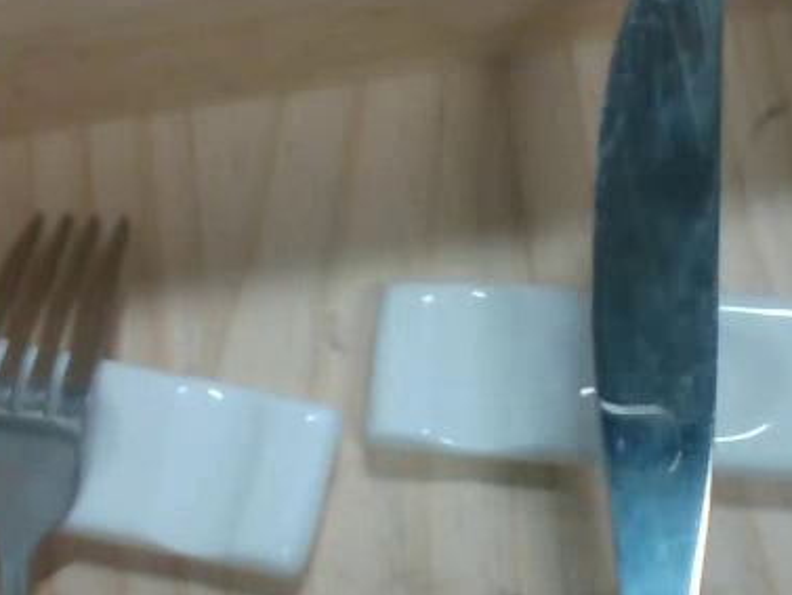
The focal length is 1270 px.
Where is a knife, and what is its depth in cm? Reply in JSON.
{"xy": [652, 331], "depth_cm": 18.3}
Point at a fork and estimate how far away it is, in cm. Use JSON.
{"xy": [5, 497], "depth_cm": 23.8}
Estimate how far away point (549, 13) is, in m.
0.241
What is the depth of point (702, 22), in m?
0.175
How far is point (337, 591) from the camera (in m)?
0.238
